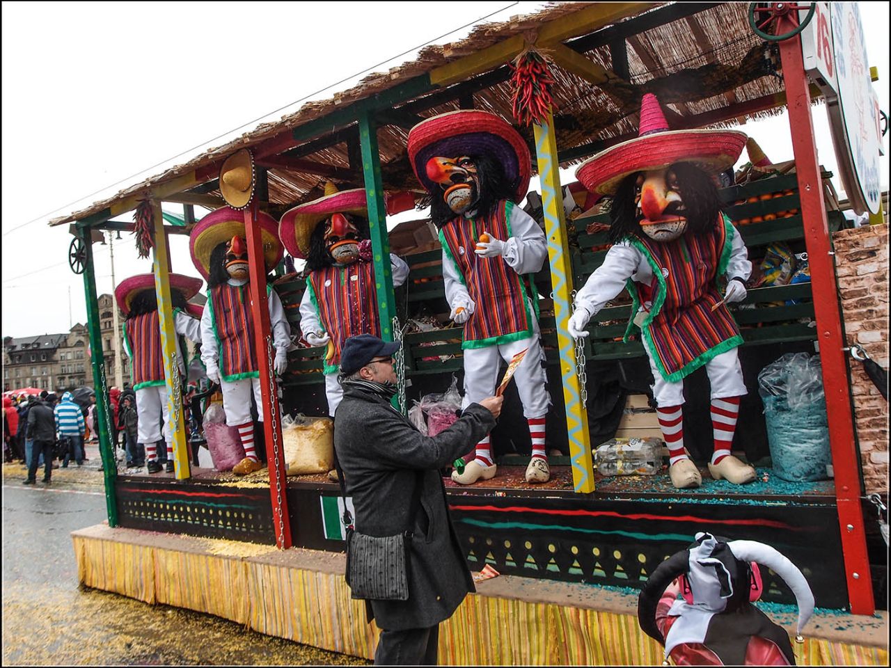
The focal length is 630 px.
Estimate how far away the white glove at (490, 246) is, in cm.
363.1
